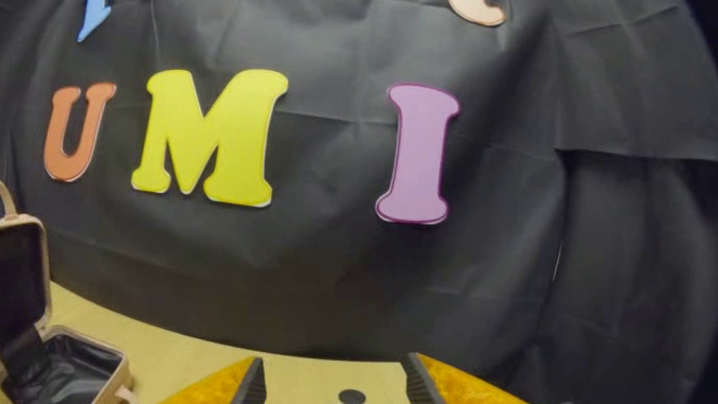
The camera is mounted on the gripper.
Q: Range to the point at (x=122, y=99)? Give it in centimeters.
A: It's 67.2 cm away.
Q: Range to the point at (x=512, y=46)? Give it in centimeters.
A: It's 76.5 cm away.
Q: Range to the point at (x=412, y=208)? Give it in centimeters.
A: It's 73.1 cm away.
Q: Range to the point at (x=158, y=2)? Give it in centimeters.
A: It's 65.5 cm away.
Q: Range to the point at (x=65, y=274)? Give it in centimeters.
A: It's 67.8 cm away.
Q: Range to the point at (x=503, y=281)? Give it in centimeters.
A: It's 78.9 cm away.
